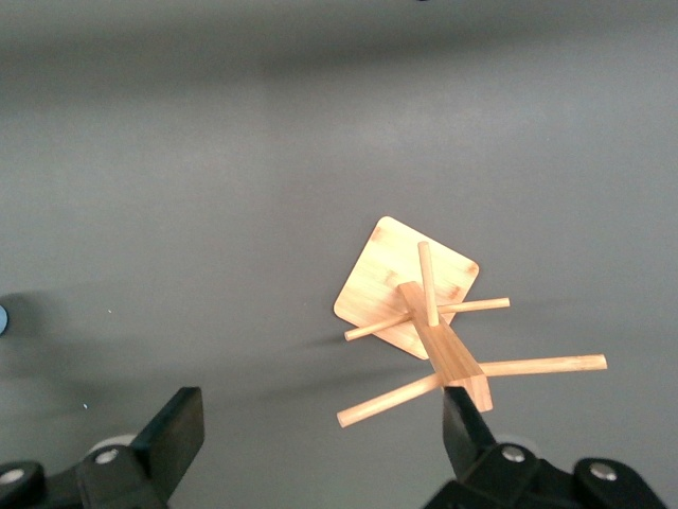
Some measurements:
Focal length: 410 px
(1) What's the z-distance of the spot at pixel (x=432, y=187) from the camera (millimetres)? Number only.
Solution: 585
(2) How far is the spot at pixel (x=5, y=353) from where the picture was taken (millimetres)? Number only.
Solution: 625
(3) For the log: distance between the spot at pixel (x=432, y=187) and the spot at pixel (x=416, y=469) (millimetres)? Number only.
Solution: 429
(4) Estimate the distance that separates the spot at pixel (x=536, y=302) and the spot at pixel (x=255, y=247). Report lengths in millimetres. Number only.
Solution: 418
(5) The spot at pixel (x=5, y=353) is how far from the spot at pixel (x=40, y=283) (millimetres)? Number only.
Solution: 125
